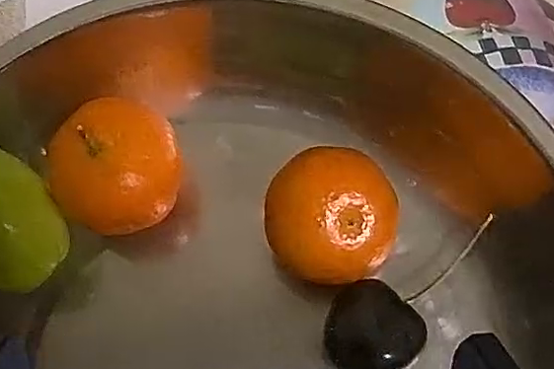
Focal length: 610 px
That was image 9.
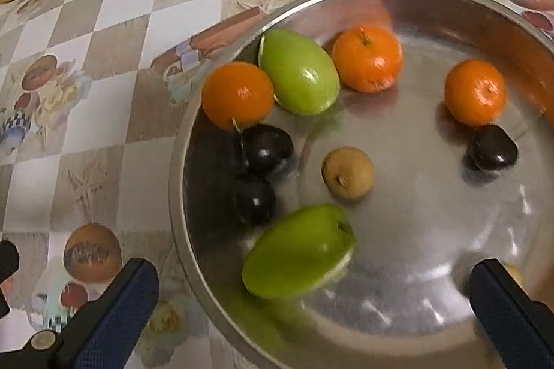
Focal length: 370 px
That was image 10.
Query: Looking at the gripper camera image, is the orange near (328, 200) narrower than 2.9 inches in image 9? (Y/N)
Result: Y
